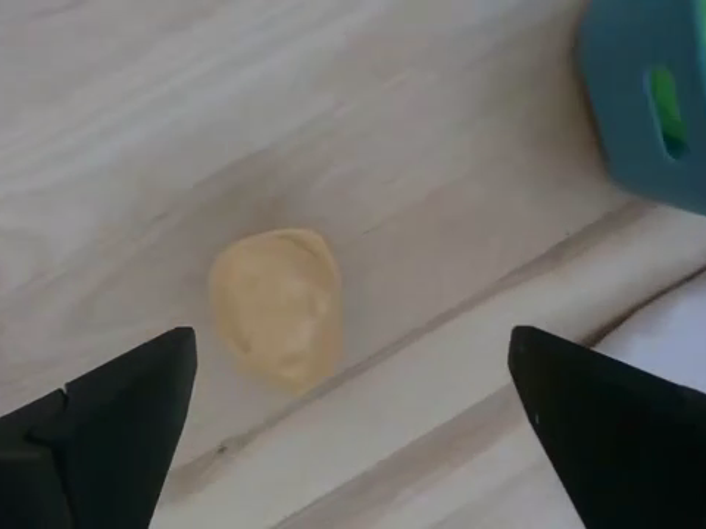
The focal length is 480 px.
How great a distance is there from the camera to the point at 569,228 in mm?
209

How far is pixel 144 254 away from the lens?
164mm

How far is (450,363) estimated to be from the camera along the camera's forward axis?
0.683 ft

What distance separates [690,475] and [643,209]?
0.18 metres

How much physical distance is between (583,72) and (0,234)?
223mm

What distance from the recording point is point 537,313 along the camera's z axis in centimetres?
21.4

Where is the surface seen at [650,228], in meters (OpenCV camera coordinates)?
(0.131, -0.016, 0.220)

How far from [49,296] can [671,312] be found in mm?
252

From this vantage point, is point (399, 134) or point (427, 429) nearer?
point (399, 134)

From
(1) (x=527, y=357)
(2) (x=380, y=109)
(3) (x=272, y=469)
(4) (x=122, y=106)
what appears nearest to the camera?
(1) (x=527, y=357)

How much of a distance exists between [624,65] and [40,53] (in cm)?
18.7

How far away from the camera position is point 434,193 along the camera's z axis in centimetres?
18.9

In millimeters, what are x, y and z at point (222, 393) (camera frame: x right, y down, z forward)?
(-51, 51, 183)

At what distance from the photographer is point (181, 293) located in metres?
0.17

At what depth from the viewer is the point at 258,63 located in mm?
161

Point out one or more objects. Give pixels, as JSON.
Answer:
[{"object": "tan-orange egg-like fruit", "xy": [277, 307]}]

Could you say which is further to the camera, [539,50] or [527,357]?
[539,50]

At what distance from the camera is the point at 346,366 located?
195mm
